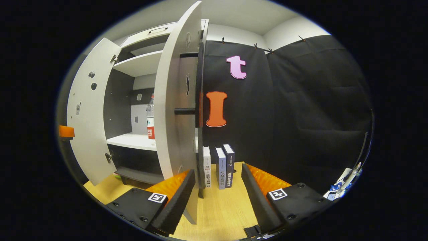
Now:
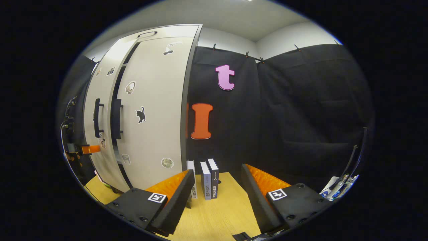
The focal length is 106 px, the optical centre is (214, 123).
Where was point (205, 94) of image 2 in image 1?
[219, 83]
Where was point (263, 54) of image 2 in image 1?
[271, 45]
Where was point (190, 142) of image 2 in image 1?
[206, 129]
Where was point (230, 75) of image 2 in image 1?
[241, 65]
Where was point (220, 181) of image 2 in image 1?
[235, 170]
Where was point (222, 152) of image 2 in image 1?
[238, 139]
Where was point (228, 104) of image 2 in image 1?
[241, 93]
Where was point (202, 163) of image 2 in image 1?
[217, 149]
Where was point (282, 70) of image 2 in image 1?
[291, 59]
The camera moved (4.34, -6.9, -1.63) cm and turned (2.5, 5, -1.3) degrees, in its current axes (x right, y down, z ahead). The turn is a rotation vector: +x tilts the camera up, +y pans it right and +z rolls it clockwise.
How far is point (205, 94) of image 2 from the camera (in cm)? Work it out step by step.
In image 1: (219, 83)
Lens distortion: too large to triangulate
Depth by eye: about 83.9 cm
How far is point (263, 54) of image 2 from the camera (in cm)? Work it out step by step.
In image 1: (271, 45)
Lens distortion: too large to triangulate
Depth by eye: about 95.4 cm
